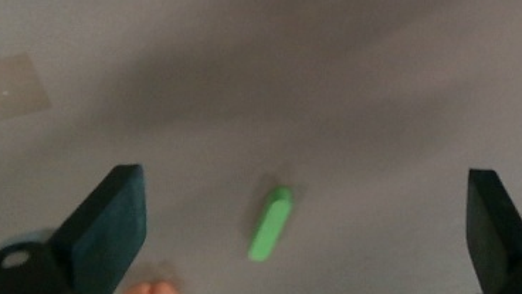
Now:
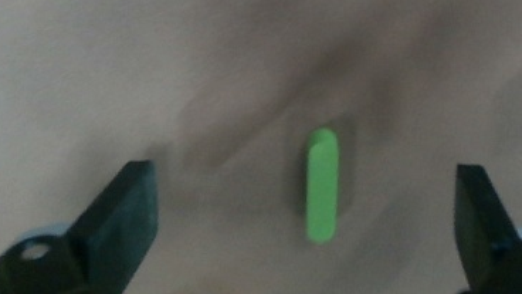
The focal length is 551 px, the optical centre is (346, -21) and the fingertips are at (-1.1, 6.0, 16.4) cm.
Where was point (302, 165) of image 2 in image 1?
[260, 210]
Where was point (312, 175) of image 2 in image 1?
[267, 219]
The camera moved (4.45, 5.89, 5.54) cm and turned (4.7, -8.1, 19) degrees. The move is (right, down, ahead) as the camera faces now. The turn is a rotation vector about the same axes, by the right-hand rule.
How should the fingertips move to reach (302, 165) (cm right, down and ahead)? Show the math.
In image 1: (260, 210)
Lens distortion: small
With the camera's turn undone = (260, 210) rotated by (-4.7, 8.1, -19) degrees = (426, 267)
Disparity in x = 426 - 302 = 124 px
Pixels from centre = 426 - 346 = 80 px
Depth = (focal length * move right - pixels from centre * move ahead) / disparity = (551 * 4.45 - 80 * 5.54) / 124 = (2451.95 - 443.2) / 124 = 2008.75 / 124 = 16.2 cm
Right of the camera = (x - centre x) * depth / focal length = (302 - 346) * 16.2 / 551 = -1.3 cm
Down from the camera = (y - centre y) * depth / focal length = (165 - (-21)) * 16.2 / 551 = 5.5 cm
From the fingertips = (right, down, depth) - fingertips = (-1.3, 5.5, 16.2) - (-1.1, 6.0, 16.4) = (-0.2, -0.5, -0.2) cm
Would closing now pinch that exact spot? yes
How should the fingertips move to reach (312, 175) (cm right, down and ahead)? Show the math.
In image 1: (267, 219)
Lens distortion: small
With the camera's turn undone = (267, 219) rotated by (-4.7, 8.1, -19) degrees = (436, 275)
Disparity in x = 436 - 312 = 124 px
Pixels from centre = 436 - 346 = 90 px
Depth = (focal length * move right - pixels from centre * move ahead) / disparity = (551 * 4.45 - 90 * 5.54) / 124 = (2451.95 - 498.6) / 124 = 1953.35 / 124 = 15.8 cm
Right of the camera = (x - centre x) * depth / focal length = (312 - 346) * 15.8 / 551 = -1.0 cm
Down from the camera = (y - centre y) * depth / focal length = (175 - (-21)) * 15.8 / 551 = 5.6 cm
From the fingertips = (right, down, depth) - fingertips = (-1.0, 5.6, 15.8) - (-1.1, 6.0, 16.4) = (0.1, -0.4, -0.6) cm
Would closing now pinch that exact spot? yes
